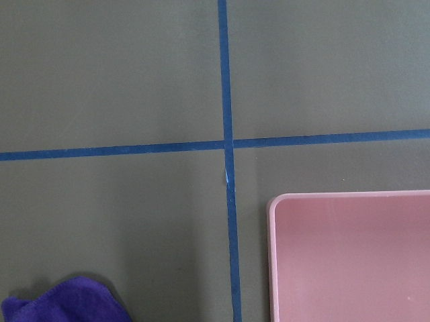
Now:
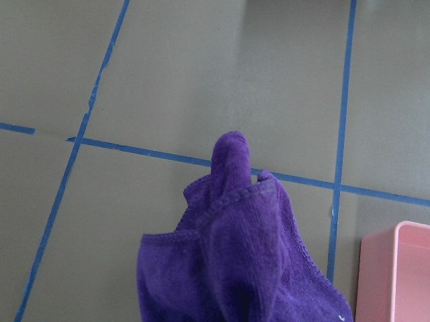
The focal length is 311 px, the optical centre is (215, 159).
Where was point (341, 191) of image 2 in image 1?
[234, 148]
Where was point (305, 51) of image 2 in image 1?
out of view
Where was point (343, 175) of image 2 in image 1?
[234, 127]
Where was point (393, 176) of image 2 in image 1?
[299, 113]
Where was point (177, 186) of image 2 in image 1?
[32, 191]
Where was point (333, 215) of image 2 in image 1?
[228, 181]
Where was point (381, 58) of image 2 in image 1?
out of view
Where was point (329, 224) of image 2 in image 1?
[225, 194]
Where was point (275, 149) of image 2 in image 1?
[142, 114]
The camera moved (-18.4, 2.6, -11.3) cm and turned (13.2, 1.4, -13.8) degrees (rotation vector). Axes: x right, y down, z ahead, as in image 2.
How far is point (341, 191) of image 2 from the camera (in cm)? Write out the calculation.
Same point in image 1: (234, 148)
Lens distortion: small
Without the rotation = (234, 148) rotated by (-13.2, -1.4, 13.8) degrees = (220, 224)
Shift in x = 220 - 341 = -121 px
Pixels from centre = 220 - 215 = 5 px
Depth = (focal length × move right - pixels from centre × move ahead) / shift = (311 × (-18.4) - 5 × (-11.3)) / (-121) = (-5722.4 - (-56.5)) / (-121) = -5665.9 / (-121) = 46.8 cm
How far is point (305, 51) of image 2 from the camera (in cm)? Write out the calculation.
Same point in image 1: out of view, so can't triangulate
Estimated depth ≈ 53.5 cm
